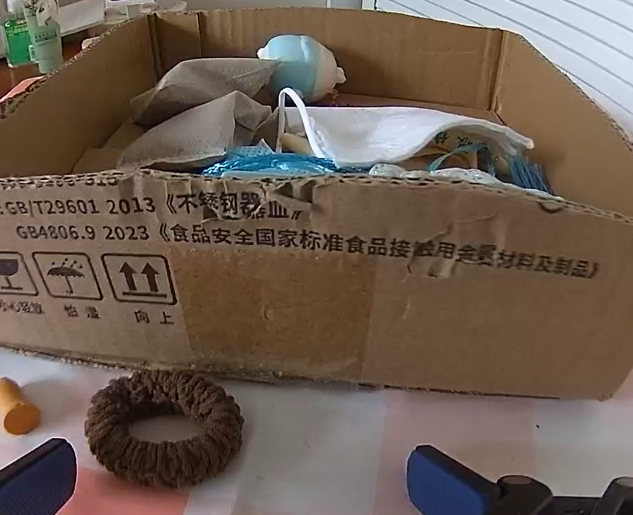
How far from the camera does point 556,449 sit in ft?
0.512

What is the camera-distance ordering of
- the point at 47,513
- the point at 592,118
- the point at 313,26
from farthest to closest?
1. the point at 313,26
2. the point at 592,118
3. the point at 47,513

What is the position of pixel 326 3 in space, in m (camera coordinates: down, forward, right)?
(-0.492, 0.915, 0.033)

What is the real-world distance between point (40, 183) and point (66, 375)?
0.078 m

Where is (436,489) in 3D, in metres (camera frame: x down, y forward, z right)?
(0.054, 0.113, 0.030)

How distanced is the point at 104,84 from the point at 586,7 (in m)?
0.453

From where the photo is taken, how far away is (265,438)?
15.4 cm

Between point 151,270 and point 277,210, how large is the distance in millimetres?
42

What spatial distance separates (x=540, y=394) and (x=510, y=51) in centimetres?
24.0

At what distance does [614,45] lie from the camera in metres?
0.406

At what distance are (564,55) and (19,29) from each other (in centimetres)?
67.4

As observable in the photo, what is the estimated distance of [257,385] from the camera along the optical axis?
0.169 meters

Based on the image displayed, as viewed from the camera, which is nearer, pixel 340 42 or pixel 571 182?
pixel 571 182

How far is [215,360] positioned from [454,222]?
8.8cm

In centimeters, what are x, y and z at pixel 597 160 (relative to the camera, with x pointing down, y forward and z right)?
(-4.3, 19.0, 11.7)

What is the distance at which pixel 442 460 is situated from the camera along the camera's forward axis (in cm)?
11.7

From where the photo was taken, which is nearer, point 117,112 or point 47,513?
point 47,513

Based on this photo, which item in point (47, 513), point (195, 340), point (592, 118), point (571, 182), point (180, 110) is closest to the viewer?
point (47, 513)

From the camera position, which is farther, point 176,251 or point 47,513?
point 176,251

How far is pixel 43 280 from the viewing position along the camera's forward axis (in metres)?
0.145

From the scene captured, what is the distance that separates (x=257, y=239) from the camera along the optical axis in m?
0.131

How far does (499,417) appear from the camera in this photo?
165mm

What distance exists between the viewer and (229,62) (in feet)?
0.905
